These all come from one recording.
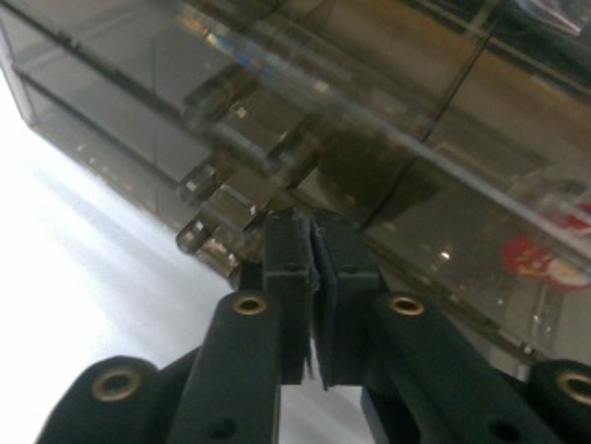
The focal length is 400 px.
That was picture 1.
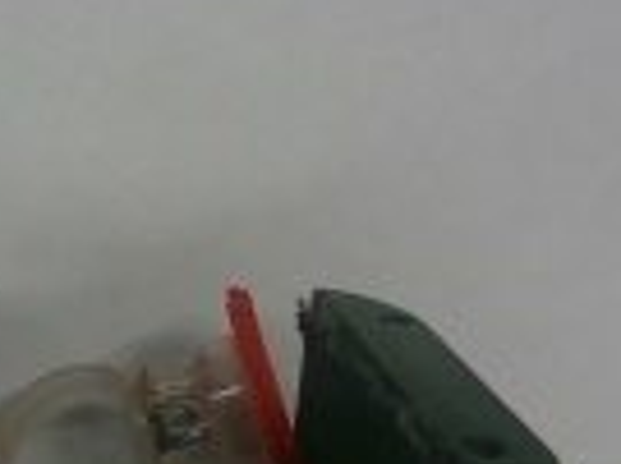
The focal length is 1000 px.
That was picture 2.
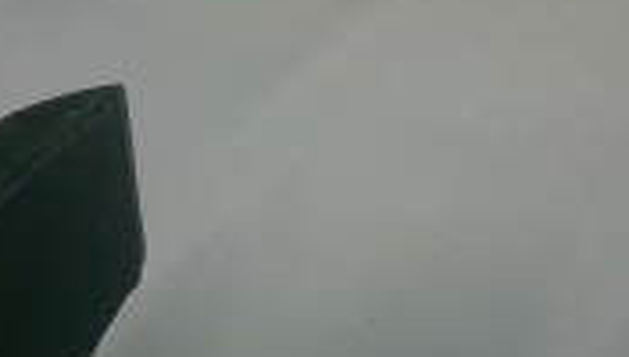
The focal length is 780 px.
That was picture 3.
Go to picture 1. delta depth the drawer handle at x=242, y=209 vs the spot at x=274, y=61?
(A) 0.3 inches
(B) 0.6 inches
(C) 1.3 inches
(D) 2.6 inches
C
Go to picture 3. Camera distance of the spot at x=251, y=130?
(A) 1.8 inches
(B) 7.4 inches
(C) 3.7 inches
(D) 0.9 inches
B
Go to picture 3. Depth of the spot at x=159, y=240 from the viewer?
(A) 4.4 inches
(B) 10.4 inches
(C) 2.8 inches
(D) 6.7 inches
D
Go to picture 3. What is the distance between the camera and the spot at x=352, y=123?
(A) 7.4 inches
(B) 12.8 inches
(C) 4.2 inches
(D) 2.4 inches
A
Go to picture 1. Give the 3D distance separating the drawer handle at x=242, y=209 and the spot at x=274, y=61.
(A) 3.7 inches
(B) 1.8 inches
B
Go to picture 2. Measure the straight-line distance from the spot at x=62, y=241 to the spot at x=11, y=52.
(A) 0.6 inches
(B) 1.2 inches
B
